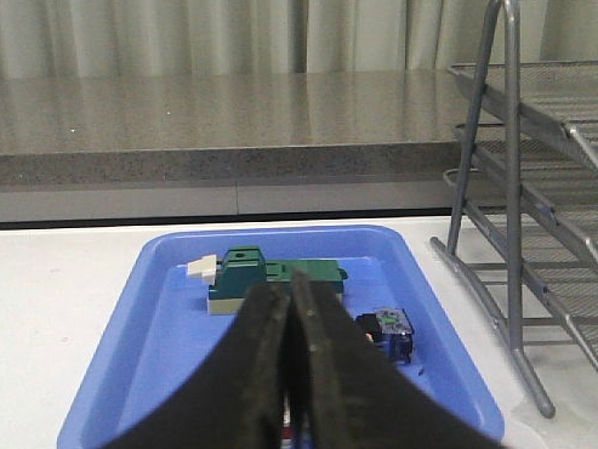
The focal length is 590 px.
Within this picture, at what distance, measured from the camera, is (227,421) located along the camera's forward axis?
70mm

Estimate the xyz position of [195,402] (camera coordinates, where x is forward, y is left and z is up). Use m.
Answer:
(0.075, 0.013, -0.022)

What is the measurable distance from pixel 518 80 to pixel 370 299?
0.23 m

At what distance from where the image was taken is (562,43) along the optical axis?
4.136 feet

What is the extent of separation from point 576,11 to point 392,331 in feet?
3.50

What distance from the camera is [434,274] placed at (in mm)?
605

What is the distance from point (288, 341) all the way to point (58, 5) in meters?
1.24

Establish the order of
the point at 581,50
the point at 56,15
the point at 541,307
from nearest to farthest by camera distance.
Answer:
the point at 541,307
the point at 56,15
the point at 581,50

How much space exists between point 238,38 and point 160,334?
843 millimetres

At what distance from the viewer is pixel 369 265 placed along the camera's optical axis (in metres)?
0.62

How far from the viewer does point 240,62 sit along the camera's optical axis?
4.024 ft

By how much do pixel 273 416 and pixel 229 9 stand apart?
118.6cm

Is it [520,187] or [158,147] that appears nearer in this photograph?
[520,187]

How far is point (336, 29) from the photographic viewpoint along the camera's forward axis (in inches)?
47.83

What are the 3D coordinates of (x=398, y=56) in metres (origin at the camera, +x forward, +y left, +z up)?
(1.217, -0.206, 0.348)

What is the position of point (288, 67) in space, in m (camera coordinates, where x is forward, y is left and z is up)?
(1.214, 0.023, 0.325)

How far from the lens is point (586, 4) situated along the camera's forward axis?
122.1cm

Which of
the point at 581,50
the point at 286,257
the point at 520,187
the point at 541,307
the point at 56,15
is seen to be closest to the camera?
the point at 520,187

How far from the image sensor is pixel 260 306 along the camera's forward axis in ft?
0.34

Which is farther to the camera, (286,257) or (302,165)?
(302,165)

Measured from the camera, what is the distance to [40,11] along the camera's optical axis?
1169 millimetres

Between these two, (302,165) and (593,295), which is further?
(302,165)

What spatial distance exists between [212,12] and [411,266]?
31.96 inches
